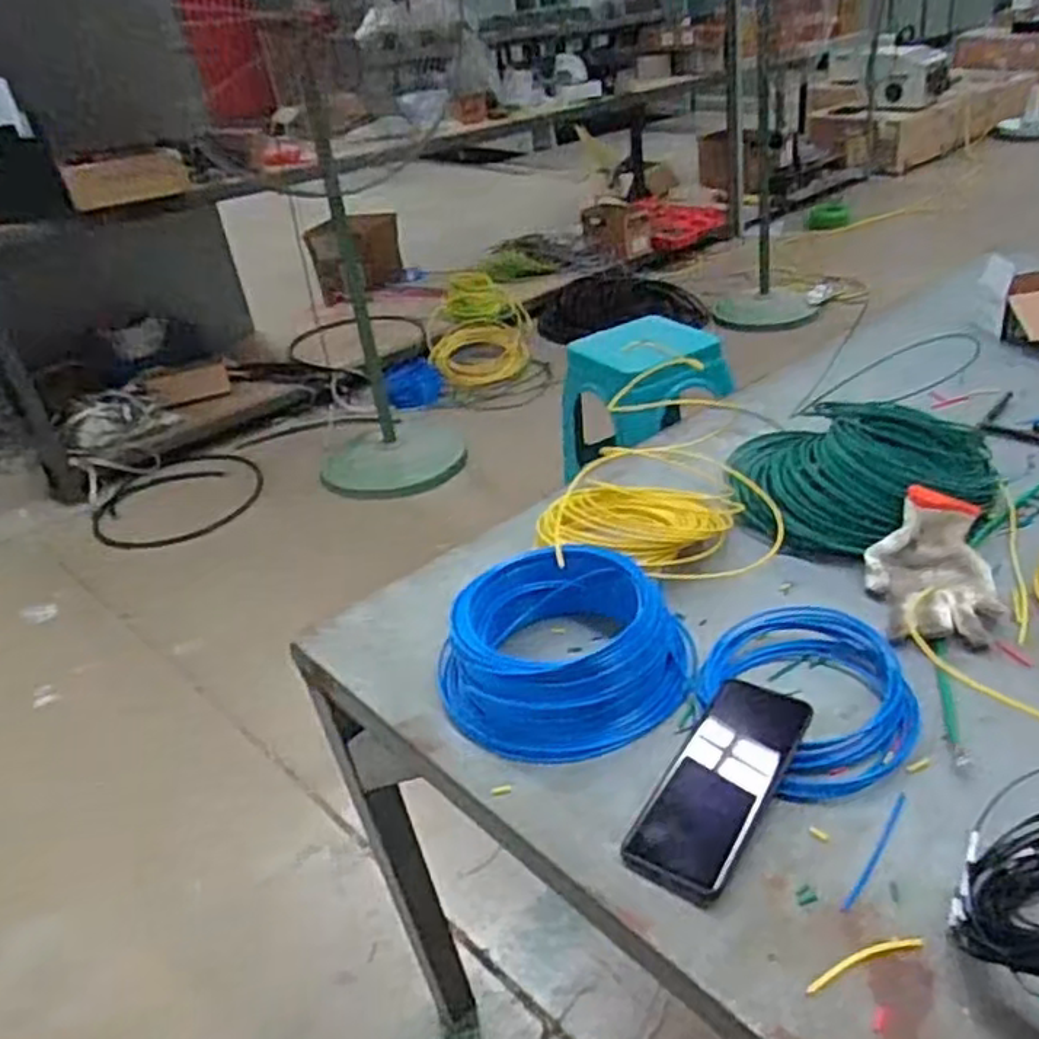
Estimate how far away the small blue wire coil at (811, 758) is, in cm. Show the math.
Edge pixels: (745, 618), (884, 778)
Physical size: about 16.7 cm
Size in pixels = sqrt((884 - 745)^2 + (778 - 618)^2) = 212 px
Focal length: about 870 px
Distance = focal length * physical size / size in pixels = 870 * 16.7 / 212 = 68.5 cm
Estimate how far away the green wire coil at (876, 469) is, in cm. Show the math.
Edge pixels: (740, 512), (983, 435)
Physical size: about 27.0 cm
Size in pixels = sqrt((983 - 740)^2 + (512 - 435)^2) = 255 px
Distance = focal length * physical size / size in pixels = 870 * 27.0 / 255 = 92.1 cm
